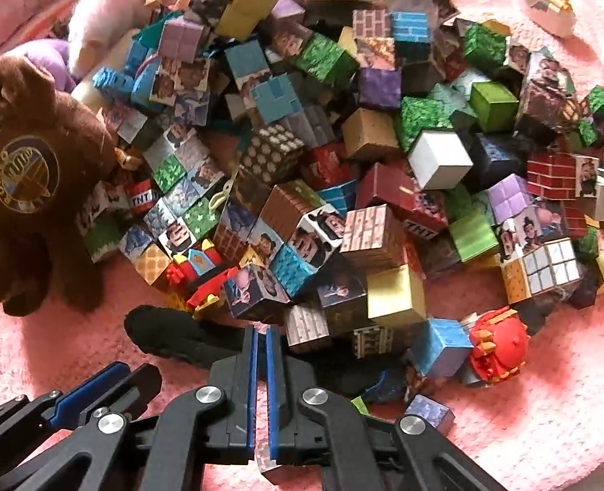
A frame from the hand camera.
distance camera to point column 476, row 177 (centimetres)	15
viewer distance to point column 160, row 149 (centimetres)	19
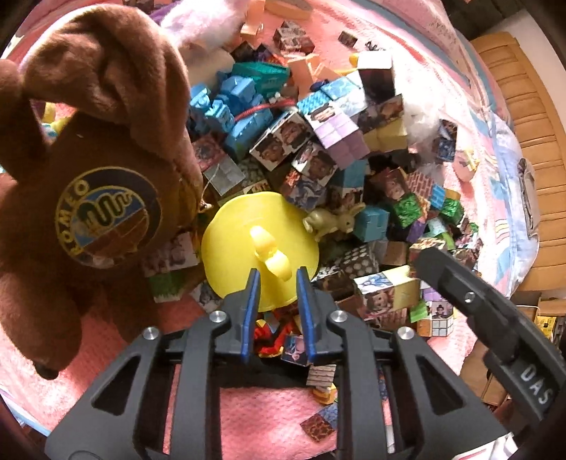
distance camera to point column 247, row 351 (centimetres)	7
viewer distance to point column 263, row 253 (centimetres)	12
